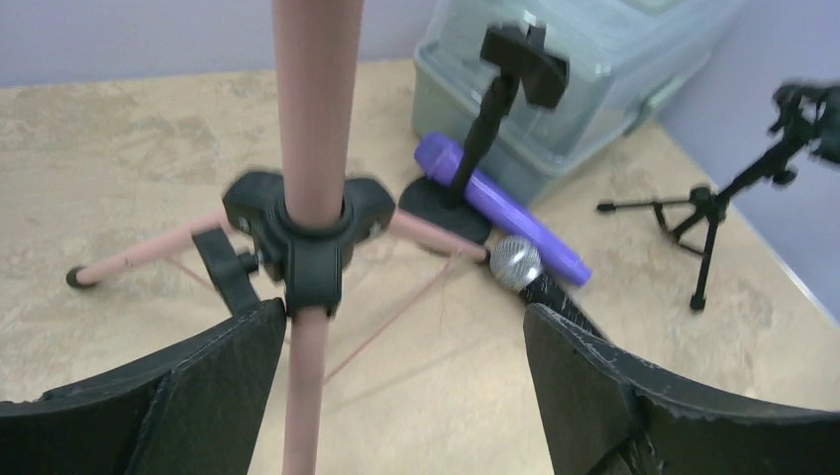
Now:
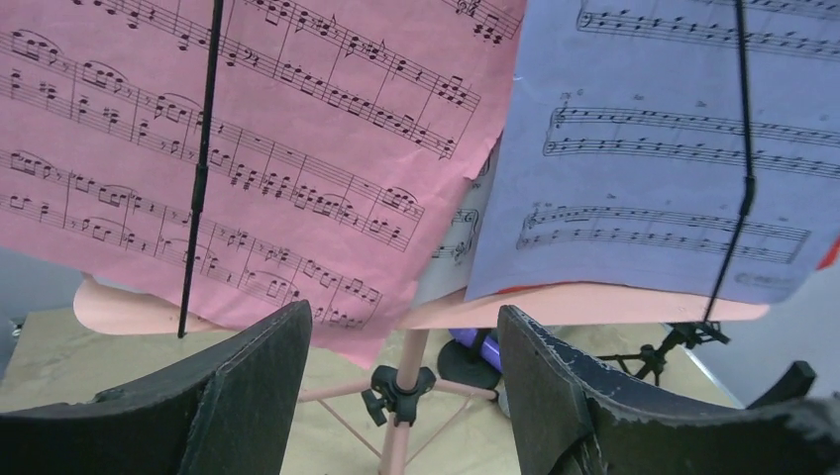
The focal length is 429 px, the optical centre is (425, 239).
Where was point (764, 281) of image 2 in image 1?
out of view
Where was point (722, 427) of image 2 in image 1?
on the gripper
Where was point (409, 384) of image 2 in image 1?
[322, 214]
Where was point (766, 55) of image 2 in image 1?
out of view
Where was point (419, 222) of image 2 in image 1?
out of view
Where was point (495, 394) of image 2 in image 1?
[486, 254]
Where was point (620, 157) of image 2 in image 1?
out of view
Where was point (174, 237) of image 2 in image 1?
out of view
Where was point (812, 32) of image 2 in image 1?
out of view
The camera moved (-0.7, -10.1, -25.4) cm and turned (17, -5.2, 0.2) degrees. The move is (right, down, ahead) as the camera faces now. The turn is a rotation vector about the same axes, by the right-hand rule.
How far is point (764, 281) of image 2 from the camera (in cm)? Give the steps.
Match in image 1: out of view, so can't triangulate
Depth by eye ≈ 24.8 cm
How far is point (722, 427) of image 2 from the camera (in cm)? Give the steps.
Match in image 1: it moves with the camera, so can't triangulate
Depth by eye ≈ 4.2 cm
